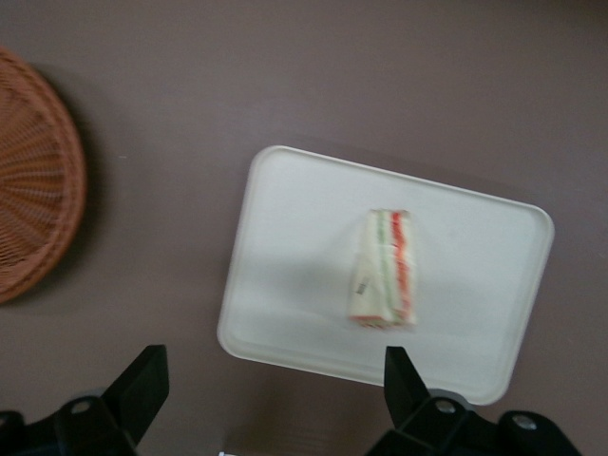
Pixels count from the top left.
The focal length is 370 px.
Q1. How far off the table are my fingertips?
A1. about 29.4 cm

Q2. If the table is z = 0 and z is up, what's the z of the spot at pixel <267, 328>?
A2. about 0.0 cm

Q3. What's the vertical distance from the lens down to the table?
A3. about 45.2 cm

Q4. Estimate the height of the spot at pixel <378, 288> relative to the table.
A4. about 2.0 cm

